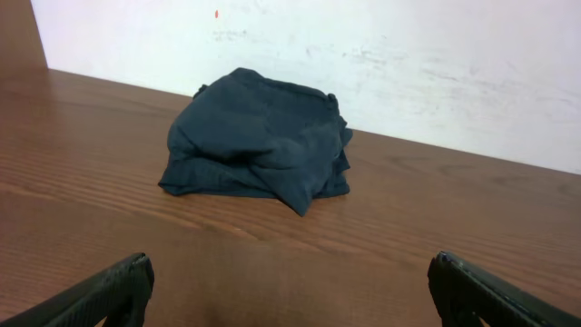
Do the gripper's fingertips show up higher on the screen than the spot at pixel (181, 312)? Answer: yes
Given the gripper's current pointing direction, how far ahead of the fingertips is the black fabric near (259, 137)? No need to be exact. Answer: 10 in
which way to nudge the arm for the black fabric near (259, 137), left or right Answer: left
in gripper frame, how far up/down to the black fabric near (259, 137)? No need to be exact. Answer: 2 in down
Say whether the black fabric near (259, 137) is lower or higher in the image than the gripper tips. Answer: higher
